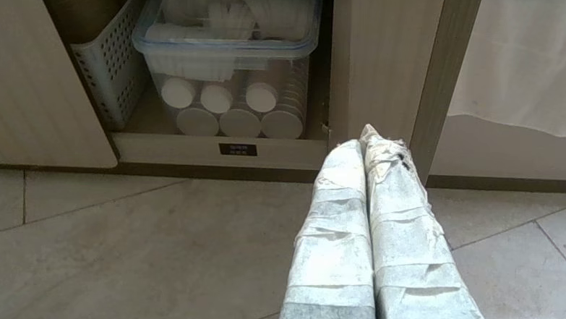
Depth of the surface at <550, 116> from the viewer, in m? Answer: 0.737 m
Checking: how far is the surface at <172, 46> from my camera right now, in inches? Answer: 30.3 in
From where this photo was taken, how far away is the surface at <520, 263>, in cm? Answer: 80.1 cm
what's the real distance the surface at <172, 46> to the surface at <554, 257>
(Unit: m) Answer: 0.765 m
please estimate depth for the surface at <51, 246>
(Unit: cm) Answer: 88.9 cm
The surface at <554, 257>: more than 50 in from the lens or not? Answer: No
